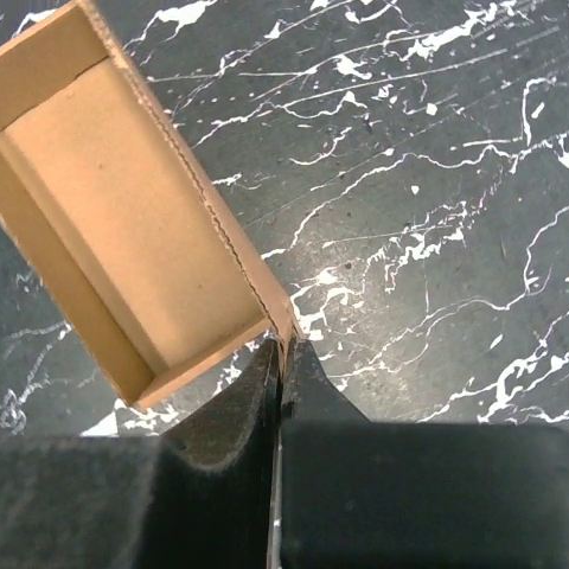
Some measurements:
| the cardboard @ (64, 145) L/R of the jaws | left |
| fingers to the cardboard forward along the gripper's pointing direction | 17.2 centimeters |
